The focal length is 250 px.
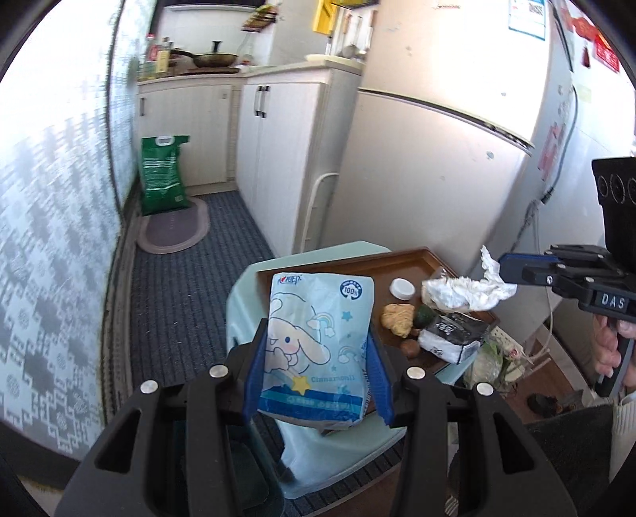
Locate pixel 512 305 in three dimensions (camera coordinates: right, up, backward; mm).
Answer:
(628, -134, -585)

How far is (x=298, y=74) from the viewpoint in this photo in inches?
21.70

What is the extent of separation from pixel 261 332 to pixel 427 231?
14.84 inches

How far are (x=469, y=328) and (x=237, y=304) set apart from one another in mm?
255

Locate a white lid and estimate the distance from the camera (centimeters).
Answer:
(401, 289), 28.9 centimeters

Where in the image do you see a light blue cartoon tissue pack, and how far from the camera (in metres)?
[315,345], 0.102 metres

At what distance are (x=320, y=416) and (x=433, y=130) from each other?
1.375 ft

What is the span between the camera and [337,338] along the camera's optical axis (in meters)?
0.103

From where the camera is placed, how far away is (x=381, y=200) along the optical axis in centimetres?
48.3

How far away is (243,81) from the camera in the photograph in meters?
1.001

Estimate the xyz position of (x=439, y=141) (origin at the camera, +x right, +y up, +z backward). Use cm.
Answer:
(20.2, 19.8, -32.5)

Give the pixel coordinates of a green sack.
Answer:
(162, 175)

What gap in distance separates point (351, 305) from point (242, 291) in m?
0.190

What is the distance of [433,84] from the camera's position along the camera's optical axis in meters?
0.292

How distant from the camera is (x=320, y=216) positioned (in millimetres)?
697

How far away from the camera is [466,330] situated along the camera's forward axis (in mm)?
203

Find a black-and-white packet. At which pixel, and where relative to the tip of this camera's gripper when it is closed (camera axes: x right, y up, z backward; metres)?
[452,337], offset (0.128, -0.034, -0.064)

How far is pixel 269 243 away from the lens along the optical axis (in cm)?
97.9

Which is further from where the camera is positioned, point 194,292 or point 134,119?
point 134,119

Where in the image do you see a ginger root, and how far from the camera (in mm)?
(398, 321), 234 mm

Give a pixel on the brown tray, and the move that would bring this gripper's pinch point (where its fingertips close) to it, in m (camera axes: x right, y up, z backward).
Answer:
[357, 266], offset (0.055, 0.031, -0.183)

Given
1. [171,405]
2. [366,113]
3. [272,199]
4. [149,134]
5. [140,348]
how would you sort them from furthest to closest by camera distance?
[149,134] > [272,199] > [140,348] > [366,113] > [171,405]

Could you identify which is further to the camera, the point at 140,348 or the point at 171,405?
the point at 140,348
